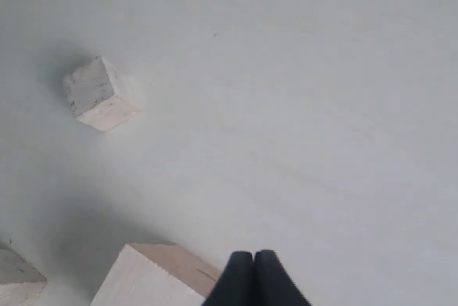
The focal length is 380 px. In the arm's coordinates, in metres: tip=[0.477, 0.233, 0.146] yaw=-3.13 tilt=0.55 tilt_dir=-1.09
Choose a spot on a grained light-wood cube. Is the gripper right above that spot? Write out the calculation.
Grained light-wood cube: at (21, 282)
Where the gripper would land: (308, 247)
Error right in the picture ≈ -0.226 m
Error up in the picture ≈ -0.031 m
Picture right, in the arm's axes = (cos(yaw), sin(yaw)) = (cos(-3.13), sin(-3.13)) = (-1.000, -0.012)
Picture up, in the arm's axes = (-sin(yaw), cos(yaw)) = (0.012, -1.000)
Move = error right × picture right + error up × picture up = -0.226 × (-1.000, -0.012) + (-0.031) × (0.012, -1.000) = (0.226, 0.034) m
Target = tip + move = (0.477, 0.233) + (0.226, 0.034) = (0.703, 0.267) m
Distance to move = √(0.226² + 0.034²) = 0.229 m
Lined up (within 0.02 m)? 0.229 ≥ 0.02, so no
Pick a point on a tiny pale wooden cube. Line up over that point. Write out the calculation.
Tiny pale wooden cube: at (98, 91)
Where the gripper would land: (308, 247)
Error right in the picture ≈ -0.166 m
Error up in the picture ≈ 0.121 m
Picture right, in the arm's axes = (cos(yaw), sin(yaw)) = (cos(-3.13), sin(-3.13)) = (-1.000, -0.012)
Picture up, in the arm's axes = (-sin(yaw), cos(yaw)) = (0.012, -1.000)
Move = error right × picture right + error up × picture up = -0.166 × (-1.000, -0.012) + 0.121 × (0.012, -1.000) = (0.167, -0.119) m
Target = tip + move = (0.477, 0.233) + (0.167, -0.119) = (0.644, 0.114) m
Distance to move = √(0.167² + (-0.119)²) = 0.205 m
Lined up already (within 0.02 m)? 0.205 ≥ 0.02, so no
